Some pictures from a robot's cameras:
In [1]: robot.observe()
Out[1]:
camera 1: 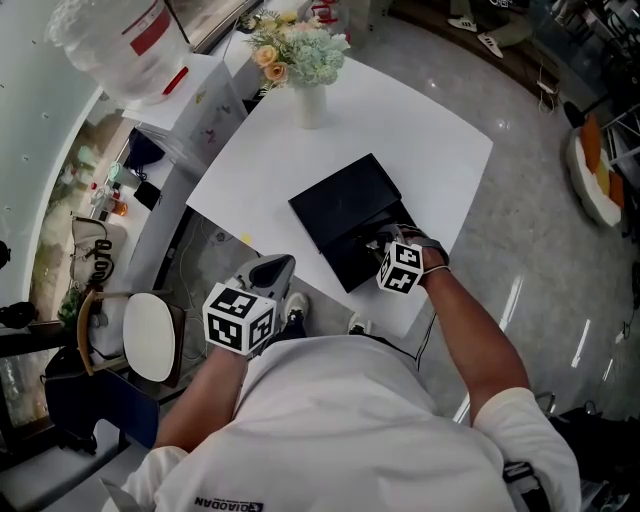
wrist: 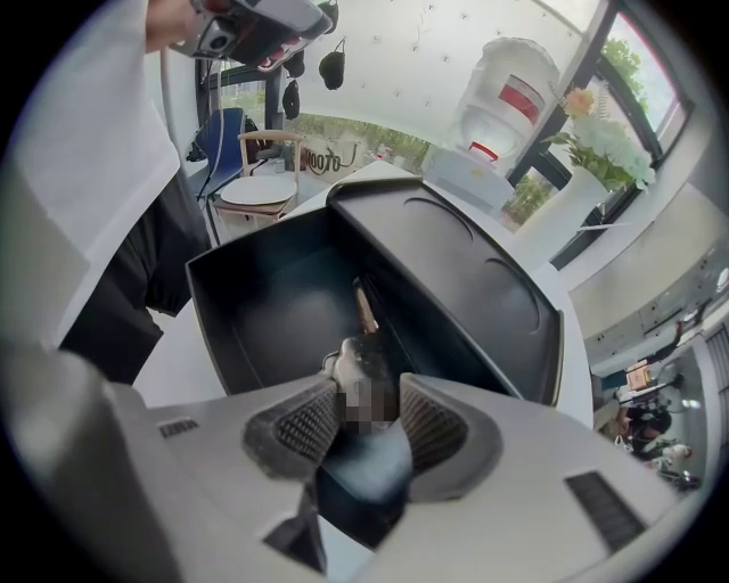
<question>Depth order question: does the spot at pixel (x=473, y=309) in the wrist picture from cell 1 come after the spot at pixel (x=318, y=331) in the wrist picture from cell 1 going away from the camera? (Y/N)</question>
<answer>N</answer>
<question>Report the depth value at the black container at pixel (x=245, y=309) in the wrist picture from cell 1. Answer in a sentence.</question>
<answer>Seen from the camera, the black container at pixel (x=245, y=309) in the wrist picture from cell 1 lies at a depth of 134 mm.</answer>
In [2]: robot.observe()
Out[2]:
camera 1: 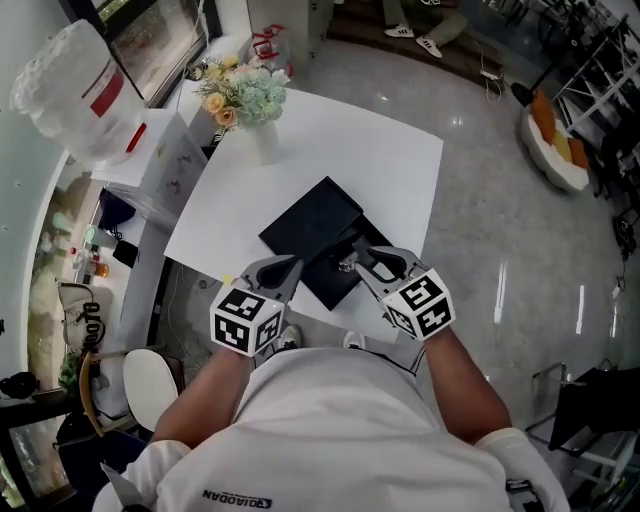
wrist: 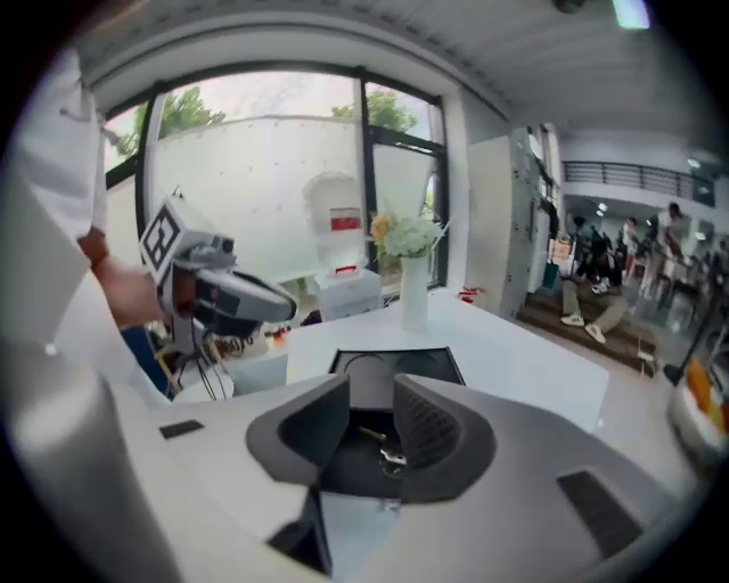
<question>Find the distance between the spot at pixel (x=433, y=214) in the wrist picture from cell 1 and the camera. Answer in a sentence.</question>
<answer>Along the camera's viewing axis, the spot at pixel (x=433, y=214) in the wrist picture from cell 1 is 173 mm out.</answer>
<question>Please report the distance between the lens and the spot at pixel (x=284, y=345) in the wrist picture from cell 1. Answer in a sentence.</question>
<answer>Along the camera's viewing axis, the spot at pixel (x=284, y=345) in the wrist picture from cell 1 is 130 mm out.</answer>
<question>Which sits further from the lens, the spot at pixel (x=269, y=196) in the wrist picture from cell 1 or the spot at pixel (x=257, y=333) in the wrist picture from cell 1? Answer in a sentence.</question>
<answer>Comparing the spot at pixel (x=257, y=333) in the wrist picture from cell 1 with the spot at pixel (x=269, y=196) in the wrist picture from cell 1, the object at greater depth is the spot at pixel (x=269, y=196) in the wrist picture from cell 1.</answer>
